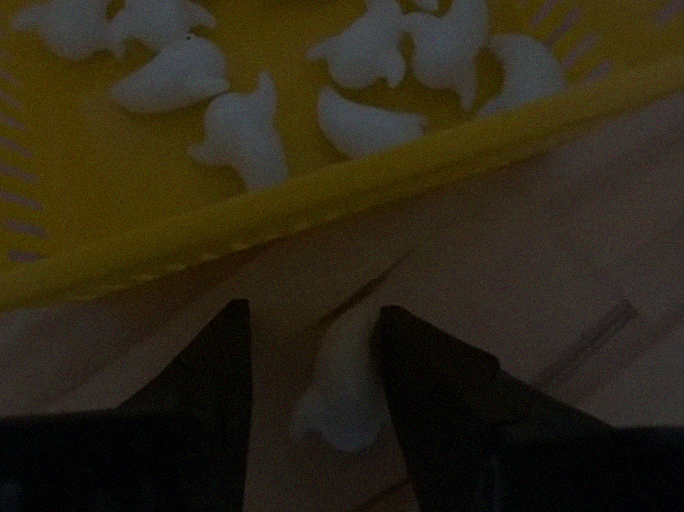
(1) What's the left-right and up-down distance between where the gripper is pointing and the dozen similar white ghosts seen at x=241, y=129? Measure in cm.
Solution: left by 2.2 centimetres, then up by 4.4 centimetres
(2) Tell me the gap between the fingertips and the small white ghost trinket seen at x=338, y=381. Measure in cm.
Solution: roughly 1.5 centimetres
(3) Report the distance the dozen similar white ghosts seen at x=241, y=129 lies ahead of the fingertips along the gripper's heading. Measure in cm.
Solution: roughly 0.8 centimetres
